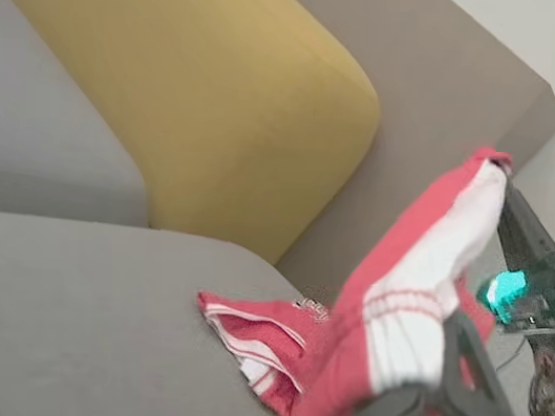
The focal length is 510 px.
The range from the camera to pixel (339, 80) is 0.932 m.
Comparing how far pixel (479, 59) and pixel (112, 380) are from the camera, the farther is pixel (479, 59).
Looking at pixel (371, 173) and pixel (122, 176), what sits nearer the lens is pixel (122, 176).
